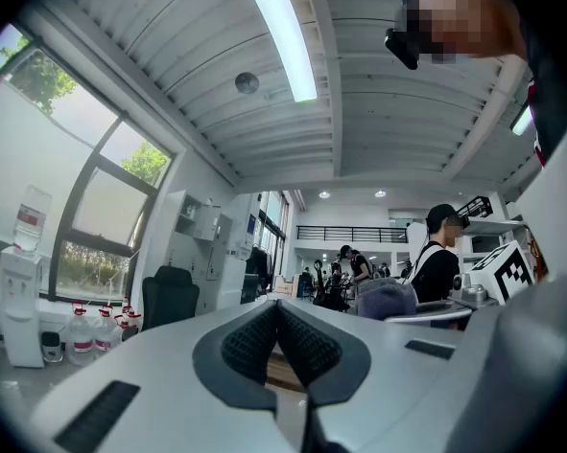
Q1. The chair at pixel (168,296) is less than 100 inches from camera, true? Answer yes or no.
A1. Yes.

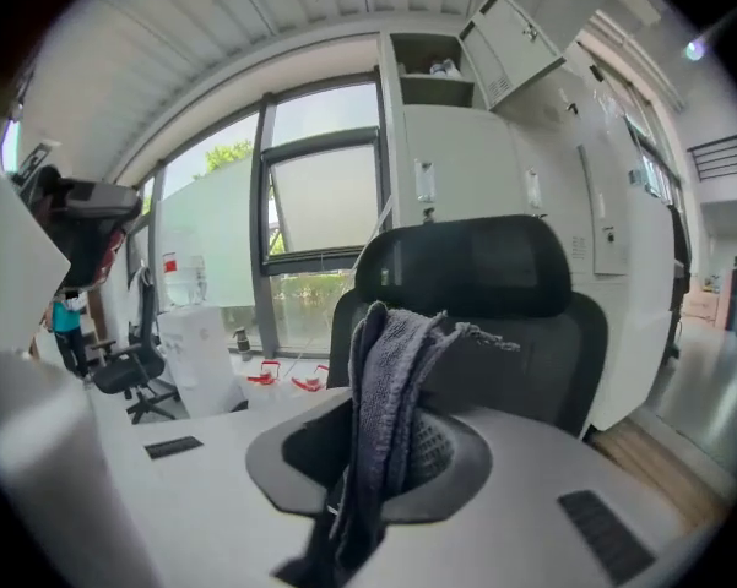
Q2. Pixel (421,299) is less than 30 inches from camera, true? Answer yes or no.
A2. Yes.

